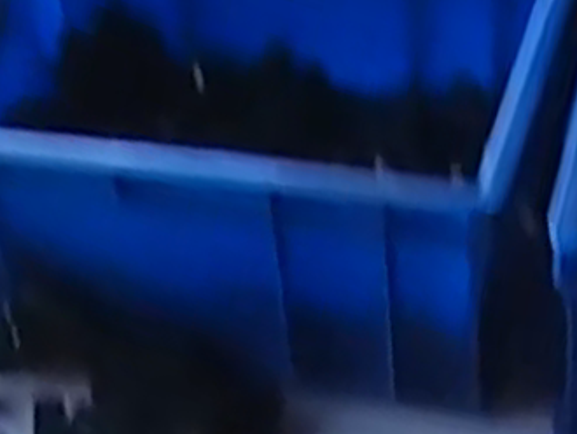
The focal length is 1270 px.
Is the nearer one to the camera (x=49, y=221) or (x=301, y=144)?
(x=49, y=221)

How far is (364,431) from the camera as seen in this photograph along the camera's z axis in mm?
573

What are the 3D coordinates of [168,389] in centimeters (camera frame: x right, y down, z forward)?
(-5.5, 7.9, 57.9)

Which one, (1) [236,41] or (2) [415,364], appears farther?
(1) [236,41]

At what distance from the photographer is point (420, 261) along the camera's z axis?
1.759 ft

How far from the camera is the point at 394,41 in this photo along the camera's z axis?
75.4 centimetres

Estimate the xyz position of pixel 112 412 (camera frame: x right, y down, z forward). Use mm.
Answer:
(-81, 90, 580)

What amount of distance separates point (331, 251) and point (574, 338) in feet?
0.35

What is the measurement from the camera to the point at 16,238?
23.41 inches

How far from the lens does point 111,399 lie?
587 mm

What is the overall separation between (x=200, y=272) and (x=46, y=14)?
0.949 feet

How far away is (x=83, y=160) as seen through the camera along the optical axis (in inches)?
21.81

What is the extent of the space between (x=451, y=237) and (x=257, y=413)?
12.7 cm

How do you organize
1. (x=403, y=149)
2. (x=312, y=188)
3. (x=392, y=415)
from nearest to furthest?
(x=312, y=188)
(x=392, y=415)
(x=403, y=149)

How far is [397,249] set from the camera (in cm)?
53.4

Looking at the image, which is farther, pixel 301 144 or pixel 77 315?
pixel 301 144

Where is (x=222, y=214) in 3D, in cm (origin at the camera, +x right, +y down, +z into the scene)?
(-2.8, -0.1, 55.2)

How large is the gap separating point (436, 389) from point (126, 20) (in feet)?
1.11

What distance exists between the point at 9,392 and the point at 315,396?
156 millimetres

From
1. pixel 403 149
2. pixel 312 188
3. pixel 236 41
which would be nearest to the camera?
pixel 312 188

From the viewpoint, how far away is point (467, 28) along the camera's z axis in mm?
732

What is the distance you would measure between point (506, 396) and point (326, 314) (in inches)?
3.57

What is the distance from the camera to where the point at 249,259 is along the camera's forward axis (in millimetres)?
566
